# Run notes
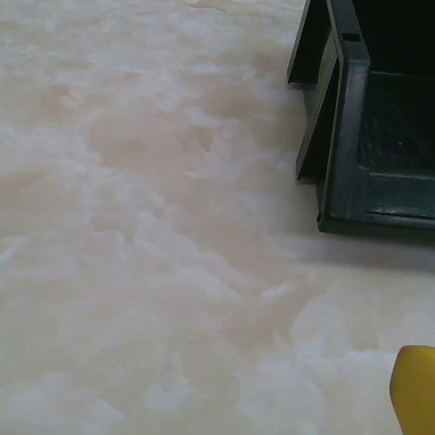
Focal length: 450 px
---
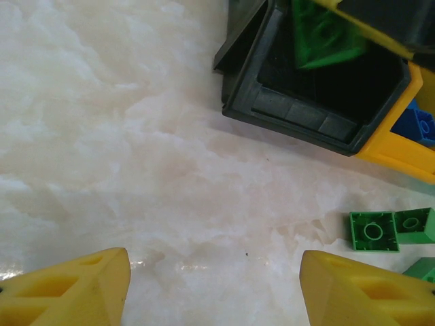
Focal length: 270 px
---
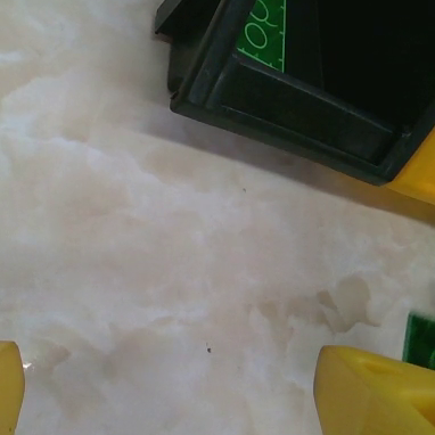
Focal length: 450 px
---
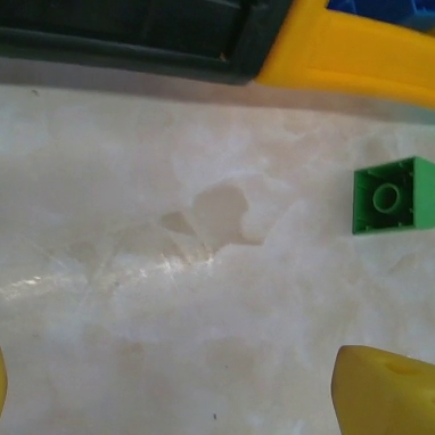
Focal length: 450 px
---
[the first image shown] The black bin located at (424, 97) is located 272 millimetres from the end effector's fingertips.
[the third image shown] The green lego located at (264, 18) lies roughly 199 millimetres from the fingertips.
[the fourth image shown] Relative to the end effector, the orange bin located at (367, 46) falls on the right.
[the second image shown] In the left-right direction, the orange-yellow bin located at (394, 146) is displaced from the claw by 149 millimetres to the right.
